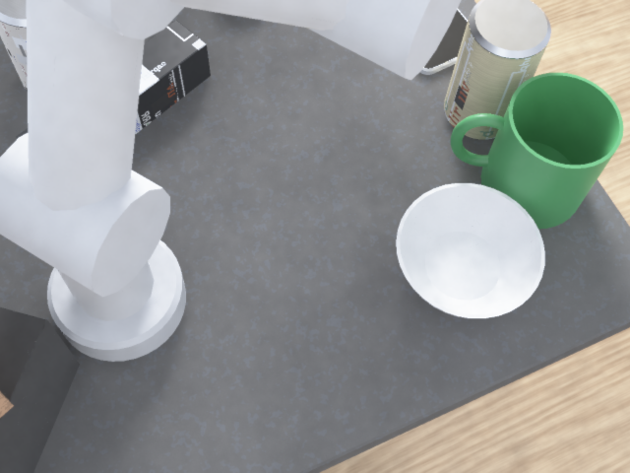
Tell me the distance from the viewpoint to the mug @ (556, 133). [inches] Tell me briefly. 27.8 in from the camera.
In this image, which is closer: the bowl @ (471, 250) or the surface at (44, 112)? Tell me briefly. The surface at (44, 112).
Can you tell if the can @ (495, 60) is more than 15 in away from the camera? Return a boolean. true
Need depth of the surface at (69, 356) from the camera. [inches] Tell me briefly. 23.5 in from the camera.
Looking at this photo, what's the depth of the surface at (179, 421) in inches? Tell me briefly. Close to 23.9 in.
